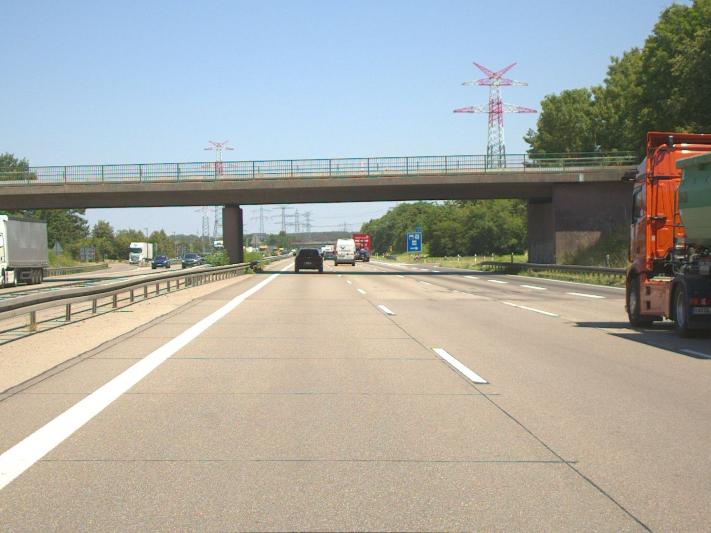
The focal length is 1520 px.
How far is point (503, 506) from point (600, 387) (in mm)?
8236

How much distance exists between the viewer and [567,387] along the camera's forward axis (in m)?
17.1

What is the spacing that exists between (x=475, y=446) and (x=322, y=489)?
2484 mm

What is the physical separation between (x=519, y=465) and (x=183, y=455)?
2.47 meters

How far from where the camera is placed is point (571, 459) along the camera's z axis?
36.6ft

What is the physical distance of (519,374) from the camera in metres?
18.7

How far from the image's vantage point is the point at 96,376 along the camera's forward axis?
17839mm

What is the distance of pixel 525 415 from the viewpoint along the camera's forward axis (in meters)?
14.2

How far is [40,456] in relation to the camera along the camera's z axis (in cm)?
1108

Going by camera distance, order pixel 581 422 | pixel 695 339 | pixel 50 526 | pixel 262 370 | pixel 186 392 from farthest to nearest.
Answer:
pixel 695 339 → pixel 262 370 → pixel 186 392 → pixel 581 422 → pixel 50 526

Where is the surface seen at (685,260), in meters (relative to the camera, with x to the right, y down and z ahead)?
(6.14, -0.10, 28.43)

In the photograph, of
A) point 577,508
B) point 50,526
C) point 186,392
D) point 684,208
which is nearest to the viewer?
point 50,526

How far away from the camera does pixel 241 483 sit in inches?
385

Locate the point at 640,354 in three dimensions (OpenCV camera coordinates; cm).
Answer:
(421, 129, 2254)

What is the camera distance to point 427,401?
49.7 feet

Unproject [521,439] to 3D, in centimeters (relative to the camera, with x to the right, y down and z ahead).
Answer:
(135, 139, 1235)

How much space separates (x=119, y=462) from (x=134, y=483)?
1040 millimetres

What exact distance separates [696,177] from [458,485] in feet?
64.1

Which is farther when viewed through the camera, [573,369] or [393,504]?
[573,369]

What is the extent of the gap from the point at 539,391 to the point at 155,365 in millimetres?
5542

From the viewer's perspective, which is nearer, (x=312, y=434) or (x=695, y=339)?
(x=312, y=434)

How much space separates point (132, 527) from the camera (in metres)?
8.30

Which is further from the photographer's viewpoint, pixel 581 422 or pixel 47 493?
pixel 581 422
